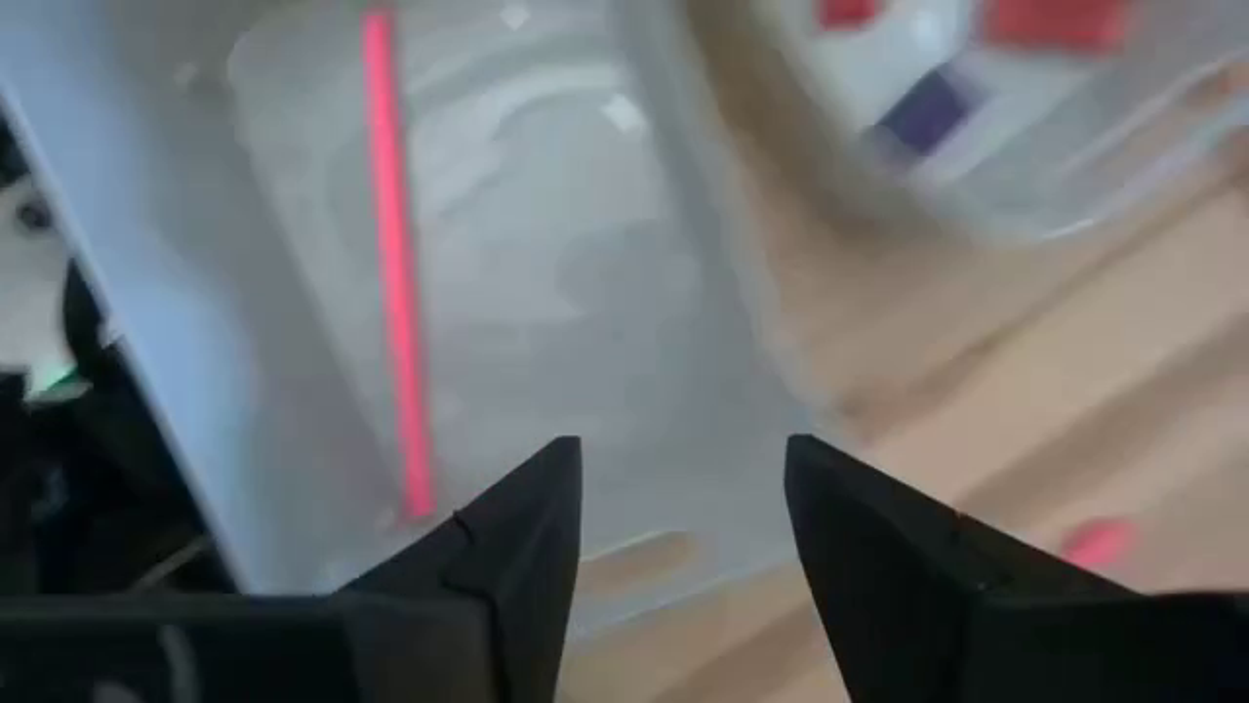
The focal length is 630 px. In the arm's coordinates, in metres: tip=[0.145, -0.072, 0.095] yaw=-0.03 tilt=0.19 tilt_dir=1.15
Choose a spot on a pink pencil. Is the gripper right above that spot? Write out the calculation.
Pink pencil: pixel (387, 149)
Going straight down, the gripper lands at: (637, 359)
Gap right in the image ≈ -0.078 m
Gap up in the image ≈ 0.069 m
Image right, in the arm's axes = (cos(yaw), sin(yaw)) = (cos(-0.03), sin(-0.03)) = (1.000, -0.030)
Image up, in the arm's axes = (-sin(yaw), cos(yaw)) = (0.030, 1.000)
Move = gap right · image right + gap up · image up = -0.078 · (1.000, -0.030) + 0.069 · (0.030, 1.000) = (-0.076, 0.071) m
Target = tip + move = (0.145, -0.072) + (-0.076, 0.071) = (0.069, -0.001) m
Distance to move = √((-0.076)² + 0.071²) = 0.104 m
Lined up (within 0.02 m)? 0.104 ≥ 0.02, so no
